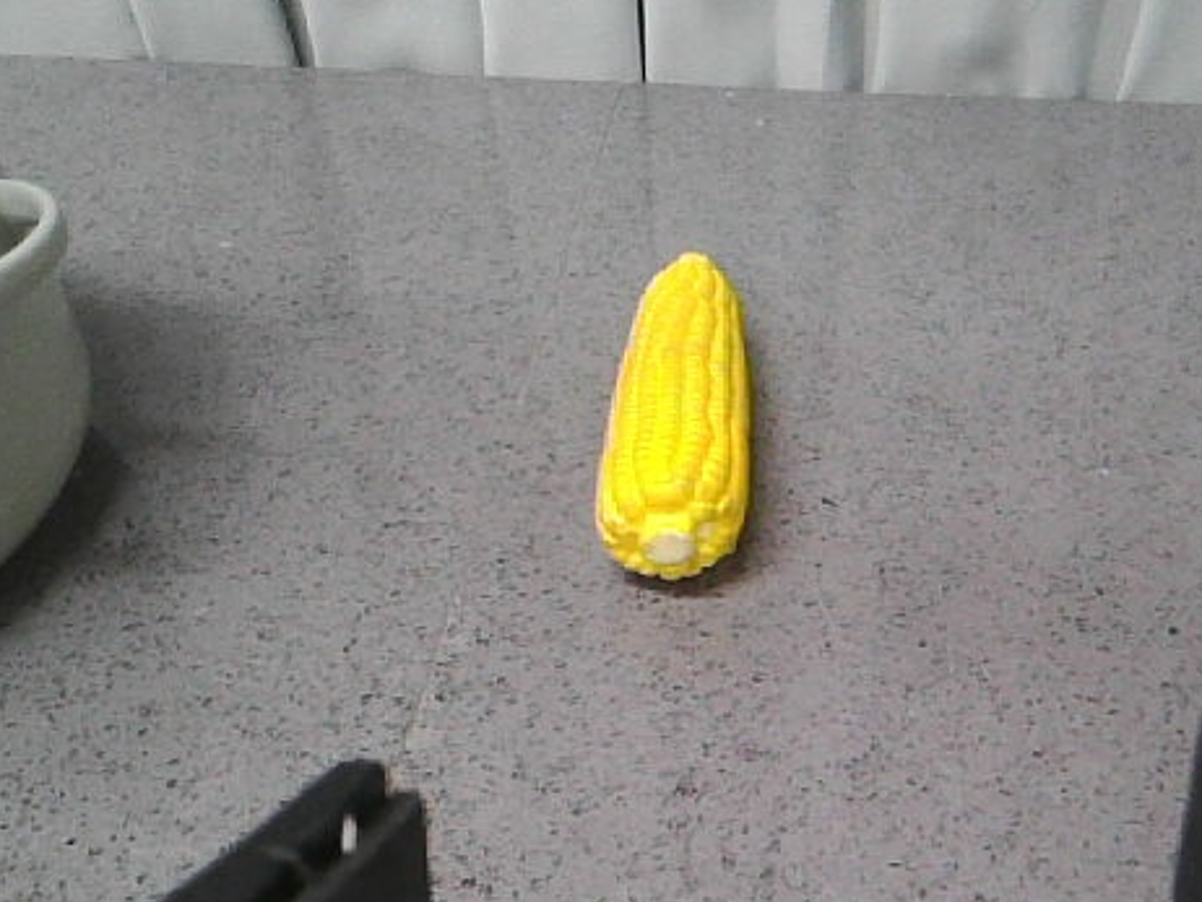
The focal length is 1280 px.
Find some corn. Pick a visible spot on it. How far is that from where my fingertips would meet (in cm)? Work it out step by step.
Where the fingertips would meet: pixel (805, 843), depth ≈ 11.7 cm
Corn: pixel (672, 489), depth ≈ 40.3 cm
Forward = object depth − fingertip depth = 40.3 − 11.7 = 28.6 cm
Right of the fingertips ≈ -3.4 cm
Down from the fingertips ≈ -3.3 cm
Straight-line distance = √(forward² + right² + down²) = √(28.6² + (-3.4)² + (-3.3)²) = 29.0 cm
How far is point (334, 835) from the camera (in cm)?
9.7
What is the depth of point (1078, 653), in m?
0.41
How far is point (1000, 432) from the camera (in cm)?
49.9
